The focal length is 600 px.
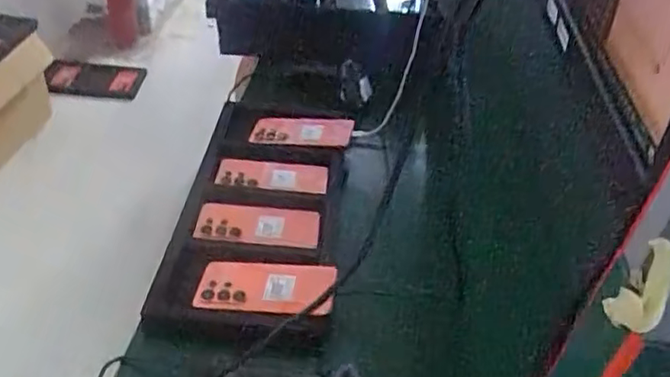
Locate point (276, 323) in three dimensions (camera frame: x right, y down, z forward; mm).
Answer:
(-68, 158, 703)

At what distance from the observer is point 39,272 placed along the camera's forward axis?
1790 mm

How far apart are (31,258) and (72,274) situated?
12.5 centimetres

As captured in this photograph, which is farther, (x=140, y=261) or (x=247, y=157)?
(x=140, y=261)

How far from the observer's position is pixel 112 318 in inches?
70.85

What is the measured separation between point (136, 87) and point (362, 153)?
158.7cm

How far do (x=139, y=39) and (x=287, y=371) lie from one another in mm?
2214

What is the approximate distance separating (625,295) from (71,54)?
2631 mm

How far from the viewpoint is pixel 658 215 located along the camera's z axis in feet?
0.77

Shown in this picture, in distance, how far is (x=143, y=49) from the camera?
8.265 ft

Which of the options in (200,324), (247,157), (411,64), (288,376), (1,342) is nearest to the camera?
(288,376)

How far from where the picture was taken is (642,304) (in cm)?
23.4

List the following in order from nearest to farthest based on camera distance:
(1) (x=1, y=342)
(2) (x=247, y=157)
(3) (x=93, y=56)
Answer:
1. (2) (x=247, y=157)
2. (1) (x=1, y=342)
3. (3) (x=93, y=56)

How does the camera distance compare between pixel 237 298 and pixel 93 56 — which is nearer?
pixel 237 298

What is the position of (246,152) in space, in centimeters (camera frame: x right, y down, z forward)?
(-14.3, -5.8, 96.6)

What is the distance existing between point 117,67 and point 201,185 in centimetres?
177.3

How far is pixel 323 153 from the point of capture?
39.02 inches

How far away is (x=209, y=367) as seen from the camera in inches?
25.83

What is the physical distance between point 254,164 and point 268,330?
1.073ft

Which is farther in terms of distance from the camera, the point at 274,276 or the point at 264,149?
the point at 264,149

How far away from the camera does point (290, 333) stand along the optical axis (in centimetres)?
67.4

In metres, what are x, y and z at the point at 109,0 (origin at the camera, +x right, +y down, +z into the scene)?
(-0.929, -0.775, 2.475)

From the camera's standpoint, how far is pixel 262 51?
126.7 cm
